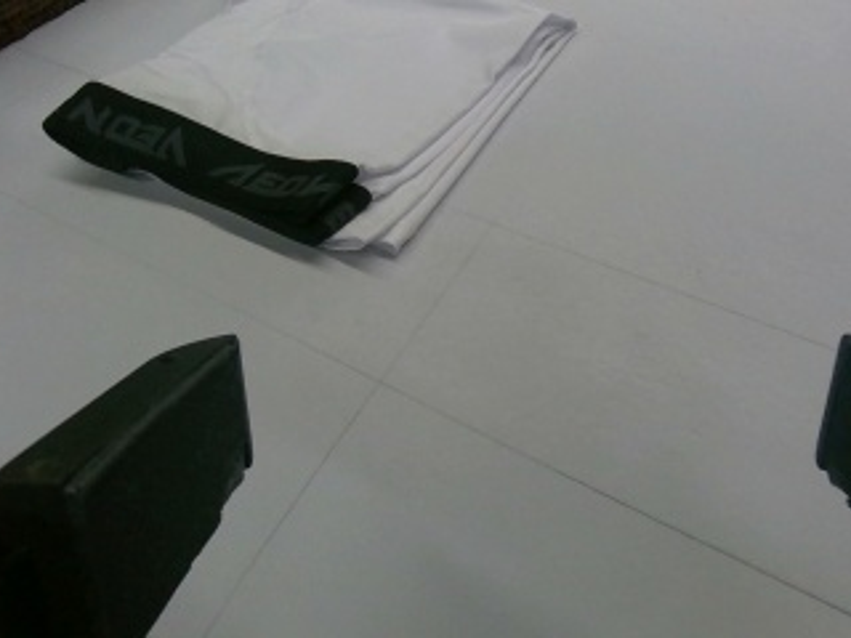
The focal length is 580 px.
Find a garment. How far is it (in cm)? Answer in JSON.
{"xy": [373, 86], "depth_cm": 32.3}
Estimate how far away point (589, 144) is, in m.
0.29
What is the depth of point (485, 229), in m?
0.27
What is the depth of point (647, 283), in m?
0.24
